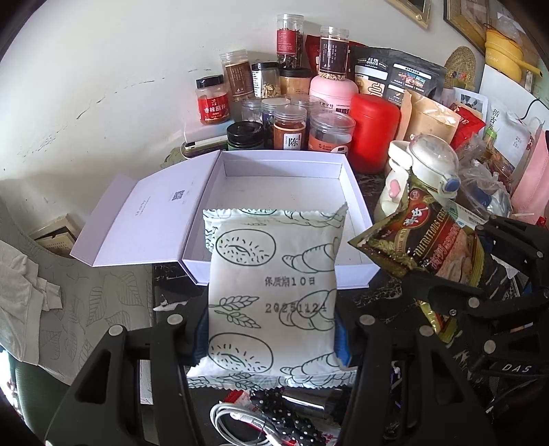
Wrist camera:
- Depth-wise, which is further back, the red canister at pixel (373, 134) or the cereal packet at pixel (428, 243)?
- the red canister
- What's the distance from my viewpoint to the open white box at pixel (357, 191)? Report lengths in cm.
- 29.4 centimetres
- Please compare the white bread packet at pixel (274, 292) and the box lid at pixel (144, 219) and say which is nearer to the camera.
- the white bread packet
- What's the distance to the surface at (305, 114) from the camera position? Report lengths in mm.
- 343 millimetres
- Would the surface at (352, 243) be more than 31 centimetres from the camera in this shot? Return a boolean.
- false
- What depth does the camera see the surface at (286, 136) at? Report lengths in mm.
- 357 millimetres
